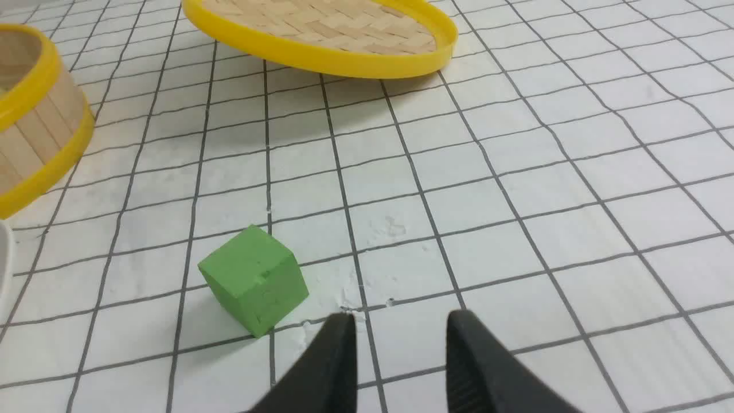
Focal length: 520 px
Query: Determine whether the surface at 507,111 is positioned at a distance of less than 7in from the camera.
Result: No.
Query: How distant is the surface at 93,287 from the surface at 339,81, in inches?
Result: 9.8
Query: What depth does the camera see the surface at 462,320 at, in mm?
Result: 109
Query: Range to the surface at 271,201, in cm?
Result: 33.7
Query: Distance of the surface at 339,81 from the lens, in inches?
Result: 17.4
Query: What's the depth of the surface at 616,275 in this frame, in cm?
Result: 26.1
